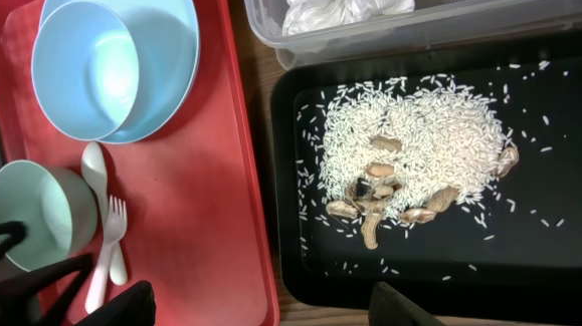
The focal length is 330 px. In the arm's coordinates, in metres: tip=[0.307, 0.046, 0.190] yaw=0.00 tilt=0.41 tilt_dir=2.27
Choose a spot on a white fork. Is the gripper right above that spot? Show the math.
White fork: pixel (118, 218)
Where the gripper would land: (324, 193)
Gap right in the image ≈ -0.211 m
Gap up in the image ≈ -0.037 m
Image right, in the arm's axes = (cos(yaw), sin(yaw)) = (cos(0.00), sin(0.00)) = (1.000, 0.000)
Image up, in the arm's axes = (-sin(yaw), cos(yaw)) = (0.000, 1.000)
Move = gap right * image right + gap up * image up = -0.211 * (1.000, 0.000) + (-0.037) * (0.000, 1.000) = (-0.211, -0.037) m
Goal = tip + move = (0.307, 0.046) + (-0.211, -0.037) = (0.096, 0.009) m
Distance to move = sqrt((-0.211)^2 + (-0.037)^2) = 0.214 m
Lined up (within 0.02 m)? 0.214 >= 0.02, so no
